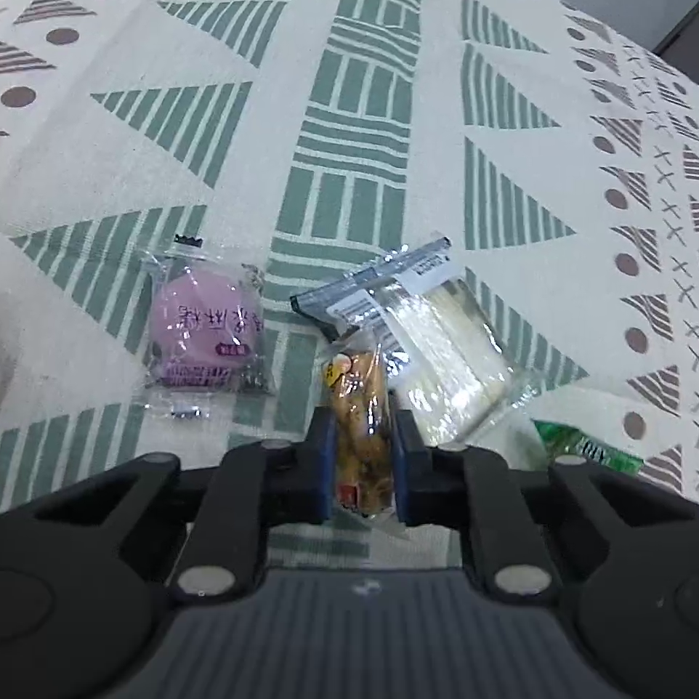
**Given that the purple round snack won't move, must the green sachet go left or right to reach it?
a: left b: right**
a

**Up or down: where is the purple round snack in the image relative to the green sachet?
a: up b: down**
a

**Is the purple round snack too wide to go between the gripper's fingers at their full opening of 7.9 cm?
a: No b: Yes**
a

